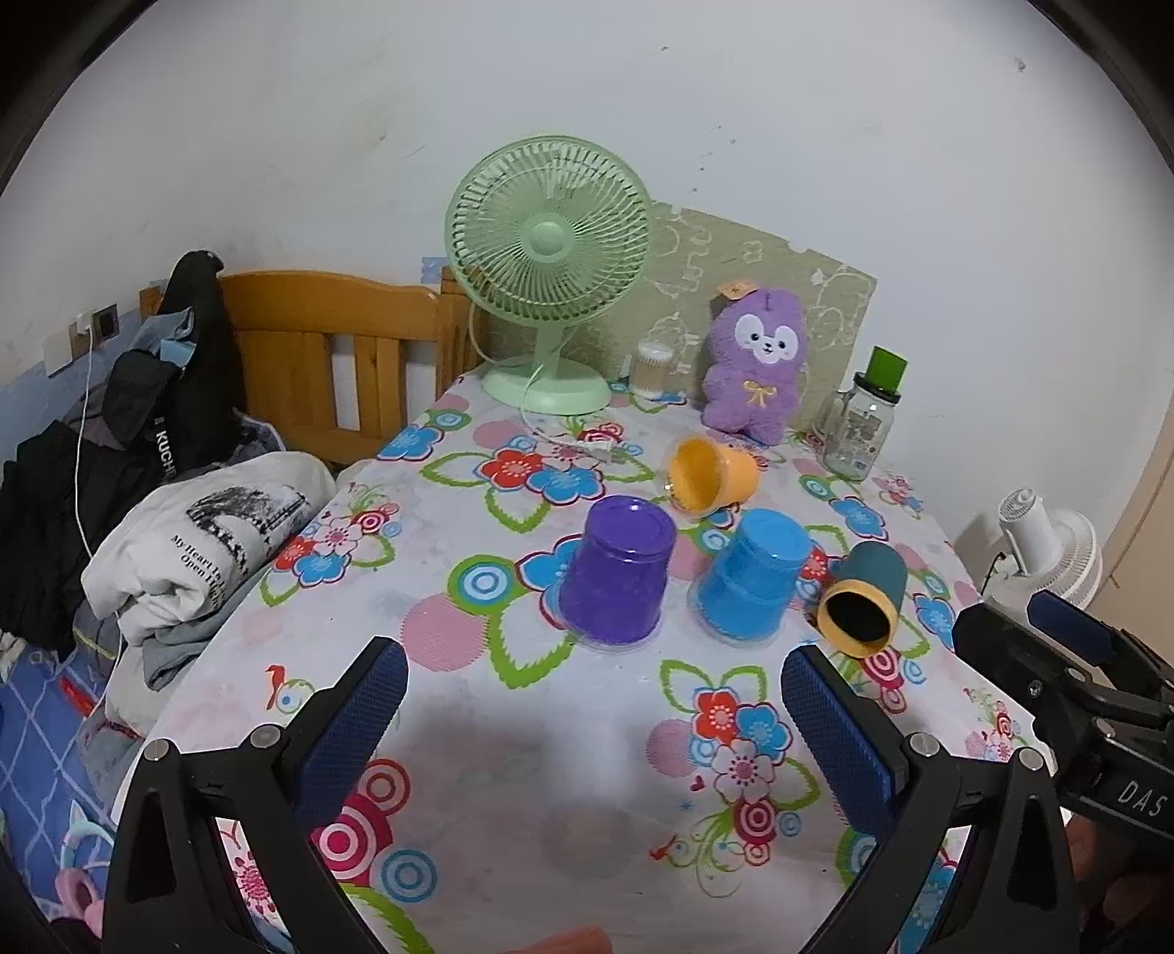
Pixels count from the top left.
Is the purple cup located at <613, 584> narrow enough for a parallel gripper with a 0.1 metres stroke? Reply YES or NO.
YES

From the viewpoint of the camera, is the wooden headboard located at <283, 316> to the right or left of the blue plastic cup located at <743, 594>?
left

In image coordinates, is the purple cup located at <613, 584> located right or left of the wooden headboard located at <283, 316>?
right

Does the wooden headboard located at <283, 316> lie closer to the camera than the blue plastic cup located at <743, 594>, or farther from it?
farther

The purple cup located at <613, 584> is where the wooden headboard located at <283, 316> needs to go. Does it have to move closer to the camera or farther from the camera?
closer

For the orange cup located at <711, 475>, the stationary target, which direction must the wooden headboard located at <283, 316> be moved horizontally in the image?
right

